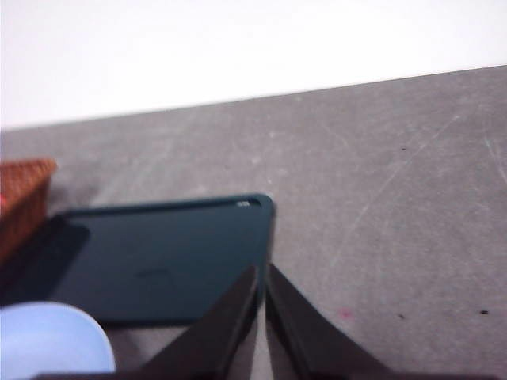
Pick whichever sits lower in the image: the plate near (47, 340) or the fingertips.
In the image, the plate near (47, 340) appears lower than the fingertips.
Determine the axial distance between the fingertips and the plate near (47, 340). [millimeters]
114 mm more.
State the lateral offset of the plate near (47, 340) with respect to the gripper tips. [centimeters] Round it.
Best guess: 17 cm to the left.
